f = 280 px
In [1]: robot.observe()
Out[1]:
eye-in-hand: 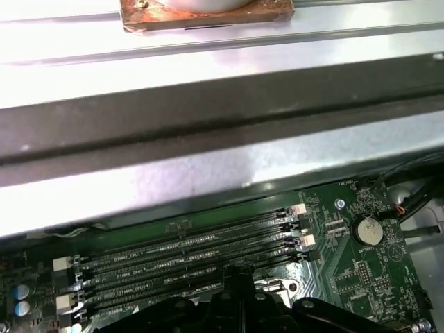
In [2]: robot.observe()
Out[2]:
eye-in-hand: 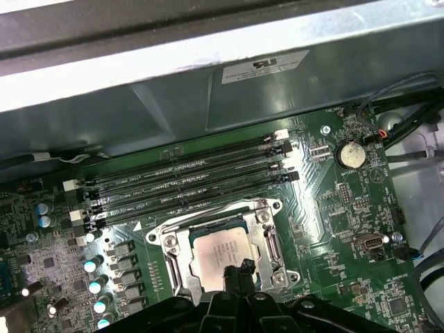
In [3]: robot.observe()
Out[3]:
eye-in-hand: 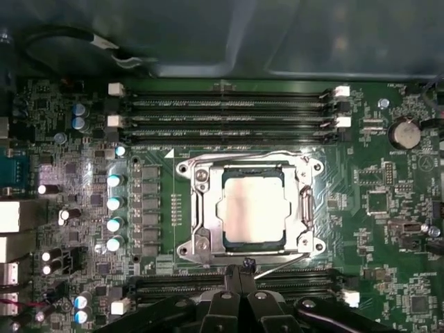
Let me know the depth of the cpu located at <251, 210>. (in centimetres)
18.5
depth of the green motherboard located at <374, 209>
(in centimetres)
20.0
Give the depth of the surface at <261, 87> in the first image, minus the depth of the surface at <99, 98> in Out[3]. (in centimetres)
-14.3
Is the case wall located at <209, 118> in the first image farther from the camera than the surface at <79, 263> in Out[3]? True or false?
false
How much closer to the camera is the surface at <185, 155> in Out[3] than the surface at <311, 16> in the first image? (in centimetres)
7.8
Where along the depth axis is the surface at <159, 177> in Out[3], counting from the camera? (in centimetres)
19.0
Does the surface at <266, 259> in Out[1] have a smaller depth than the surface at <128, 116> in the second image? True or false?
false
